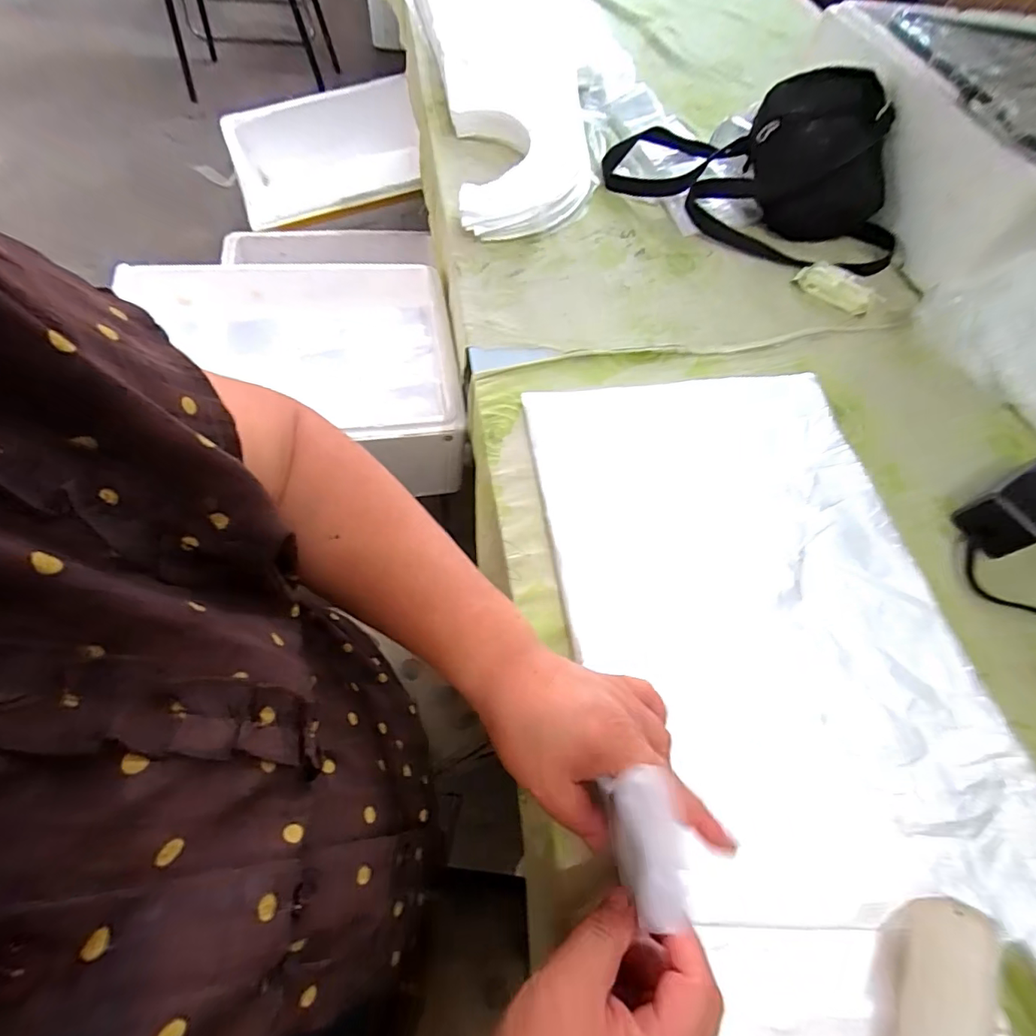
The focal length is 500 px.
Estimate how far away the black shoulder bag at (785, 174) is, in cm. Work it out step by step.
Edges: (602, 171), (884, 171)
True size ≈ 36.1 cm
Size in pixels = 884 − 602 = 282 px
Depth = focal length × true size ÷ size in pixels = 500 × 36.1 ÷ 282 = 64.0 cm
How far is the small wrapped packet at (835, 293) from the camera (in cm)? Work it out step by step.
Edges: (799, 271), (874, 305)
True size ≈ 9.9 cm
Size in pixels = √((874 − 799)² + (305 − 271)²) = 82 px
Depth = focal length × true size ÷ size in pixels = 500 × 9.9 ÷ 82 = 60.4 cm
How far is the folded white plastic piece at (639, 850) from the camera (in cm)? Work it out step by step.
Edges: (630, 768), (667, 936)
True size ≈ 7.3 cm
Size in pixels = √((667 − 630)² + (936 − 768)²) = 172 px
Depth = focal length × true size ÷ size in pixels = 500 × 7.3 ÷ 172 = 21.2 cm
